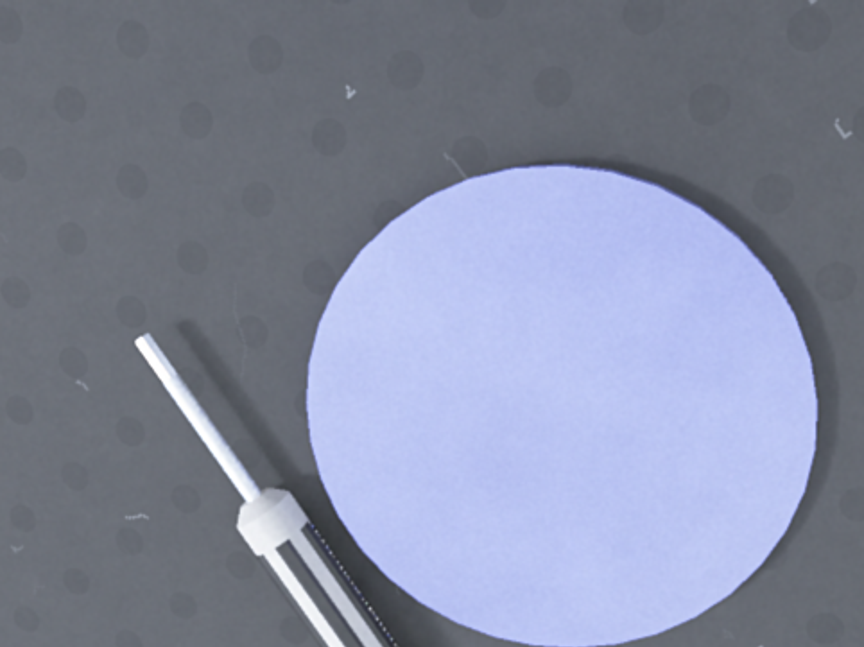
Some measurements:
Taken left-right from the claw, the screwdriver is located 14 millimetres left.
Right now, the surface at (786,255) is 118 millimetres from the gripper tips.
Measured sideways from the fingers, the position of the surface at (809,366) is 72 millimetres right.
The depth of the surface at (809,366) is 194 millimetres.
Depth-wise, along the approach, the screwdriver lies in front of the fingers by 85 millimetres.
